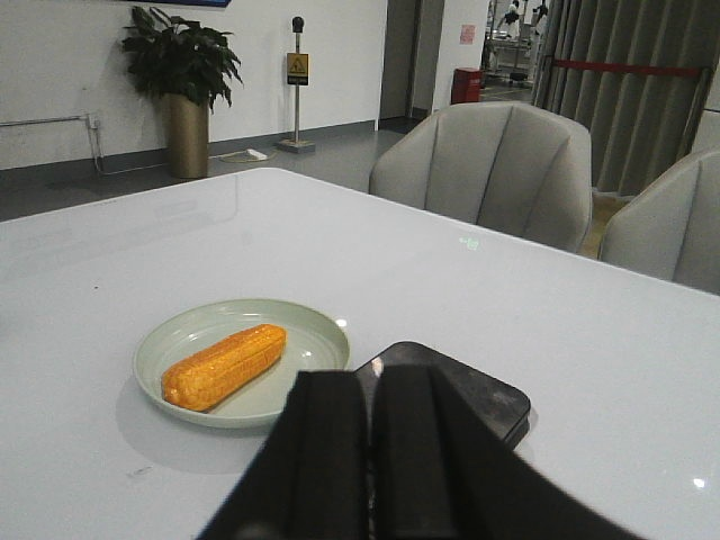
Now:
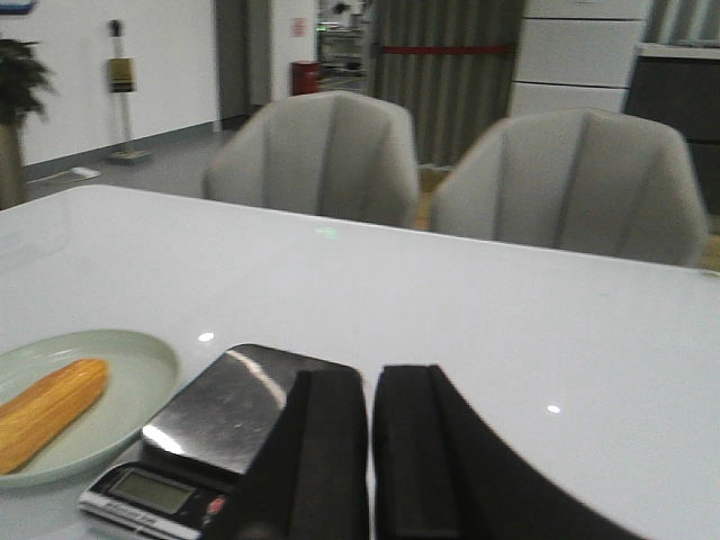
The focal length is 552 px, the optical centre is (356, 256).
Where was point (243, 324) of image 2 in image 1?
[403, 320]
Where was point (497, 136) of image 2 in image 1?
[690, 168]
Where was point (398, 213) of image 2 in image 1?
[566, 235]
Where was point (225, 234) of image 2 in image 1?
[388, 231]
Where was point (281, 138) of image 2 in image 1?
[450, 144]
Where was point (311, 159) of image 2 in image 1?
[476, 168]
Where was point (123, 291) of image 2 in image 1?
[296, 270]
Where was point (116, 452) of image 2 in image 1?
hidden
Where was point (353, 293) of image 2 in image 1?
[514, 309]
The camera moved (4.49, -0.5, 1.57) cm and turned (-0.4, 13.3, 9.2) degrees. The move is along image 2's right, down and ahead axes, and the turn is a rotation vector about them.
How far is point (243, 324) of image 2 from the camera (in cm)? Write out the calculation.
In image 1: (403, 320)
Lens distortion: small
Corrected for the turn = (403, 320) rotated by (0.4, -13.3, -9.2) degrees = (284, 318)
Disparity in x = 284 - 243 = 41 px
Pixels from centre = 284 - 356 = -72 px
Depth = (focal length * move right - pixels from centre * move ahead) / disparity = (552 * 4.49 - (-72) * 1.57) / 41 = (2478.48 - (-113.04)) / 41 = 2591.52 / 41 = 63.2 cm
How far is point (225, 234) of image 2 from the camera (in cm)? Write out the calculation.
In image 1: (388, 231)
Lens distortion: small
Corrected for the turn = (388, 231) rotated by (0.4, -13.3, -9.2) degrees = (255, 232)
Disparity in x = 255 - 225 = 30 px
Pixels from centre = 255 - 356 = -101 px
Depth = (focal length * move right - pixels from centre * move ahead) / disparity = (552 * 4.49 - (-101) * 1.57) / 30 = (2478.48 - (-158.57)) / 30 = 2637.05 / 30 = 87.9 cm
